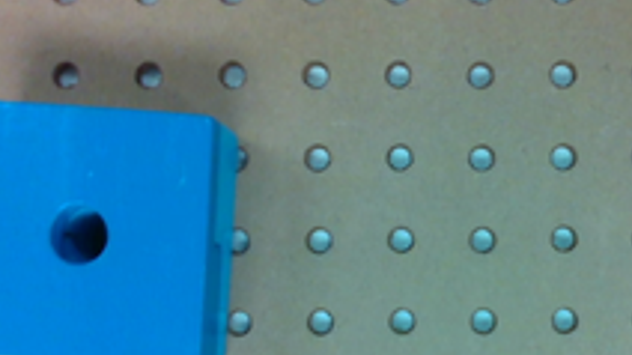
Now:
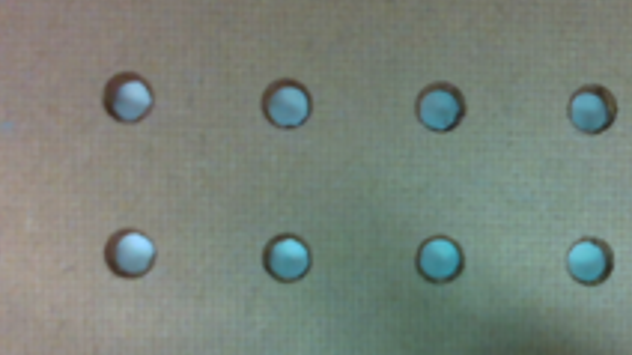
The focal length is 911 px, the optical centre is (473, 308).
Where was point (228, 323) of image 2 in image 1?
out of view
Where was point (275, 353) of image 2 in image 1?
out of view
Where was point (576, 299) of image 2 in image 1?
out of view
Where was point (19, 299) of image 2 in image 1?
out of view
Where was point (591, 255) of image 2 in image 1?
out of view
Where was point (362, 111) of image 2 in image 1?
out of view
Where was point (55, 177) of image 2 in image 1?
out of view
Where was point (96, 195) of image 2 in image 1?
out of view
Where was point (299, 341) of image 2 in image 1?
out of view
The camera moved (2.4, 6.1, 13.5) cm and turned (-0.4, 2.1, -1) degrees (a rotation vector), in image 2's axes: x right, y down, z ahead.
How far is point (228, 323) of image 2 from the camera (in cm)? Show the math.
Same point in image 1: out of view, so can't triangulate
Depth by eye ≈ 15.2 cm
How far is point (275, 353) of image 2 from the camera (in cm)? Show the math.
Same point in image 1: out of view, so can't triangulate
Depth by eye ≈ 15.3 cm
